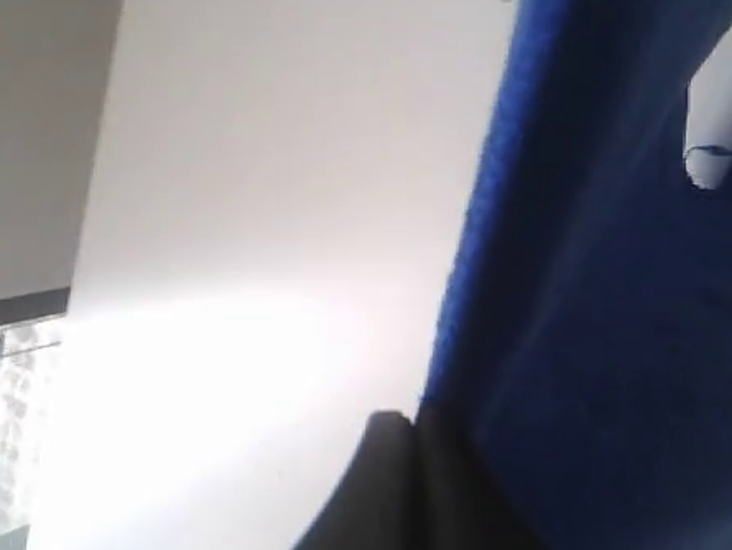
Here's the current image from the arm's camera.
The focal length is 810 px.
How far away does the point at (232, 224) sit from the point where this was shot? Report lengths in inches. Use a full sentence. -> The point at (232, 224) appears at a camera distance of 23.3 inches.
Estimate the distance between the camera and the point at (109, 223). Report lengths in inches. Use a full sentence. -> From the lens, the point at (109, 223) is about 27.5 inches away.
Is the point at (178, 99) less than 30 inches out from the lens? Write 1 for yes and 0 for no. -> 1
